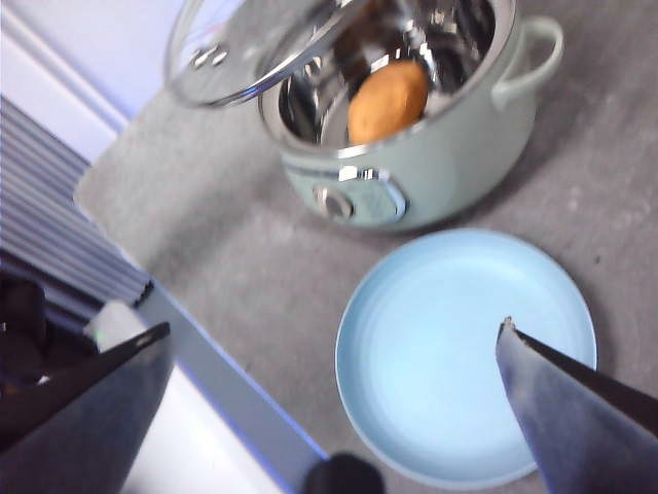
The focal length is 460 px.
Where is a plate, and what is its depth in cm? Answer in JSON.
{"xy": [463, 351], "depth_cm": 37.7}
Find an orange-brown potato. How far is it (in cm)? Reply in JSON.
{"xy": [388, 100], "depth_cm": 41.5}
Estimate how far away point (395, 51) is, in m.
0.479
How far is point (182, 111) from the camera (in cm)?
77.0
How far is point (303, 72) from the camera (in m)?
0.474
